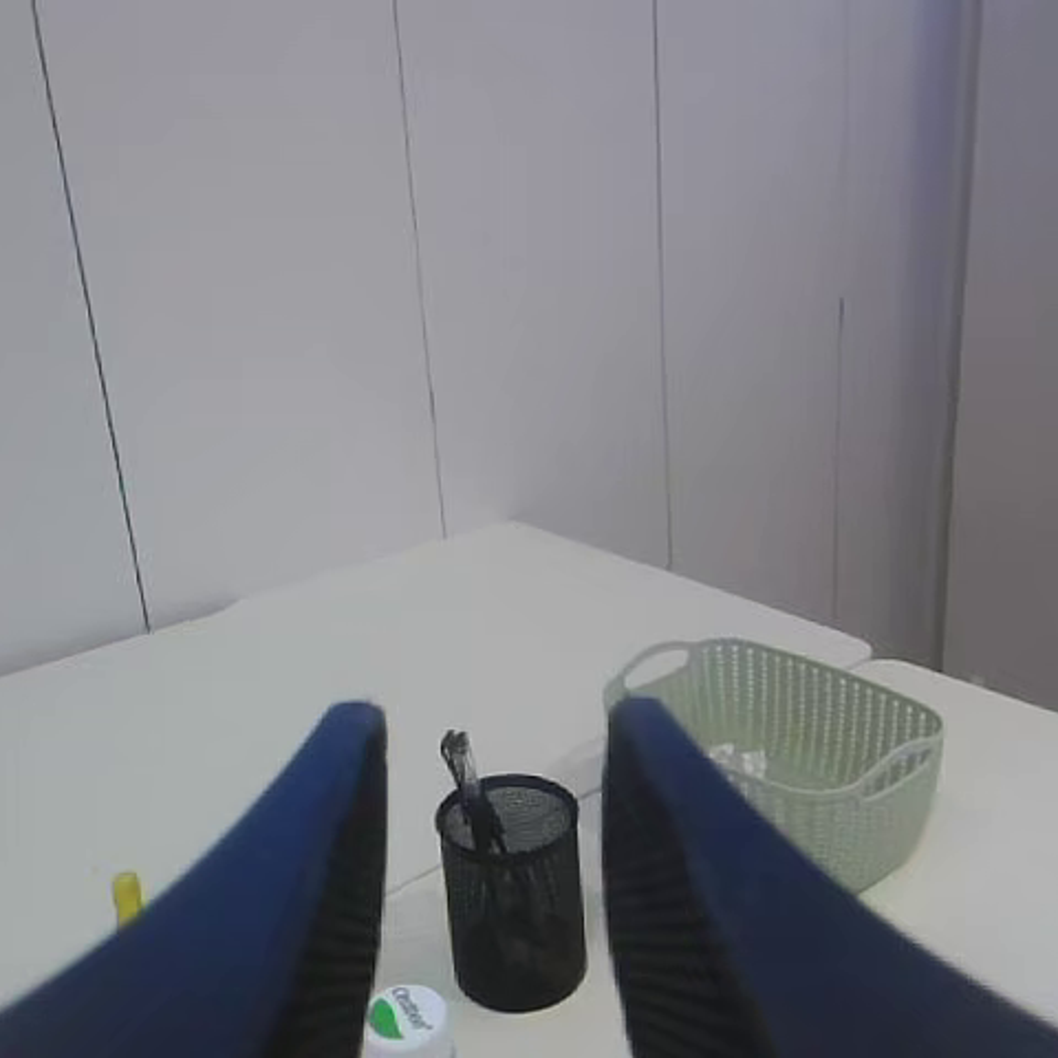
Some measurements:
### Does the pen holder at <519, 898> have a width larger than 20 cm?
No

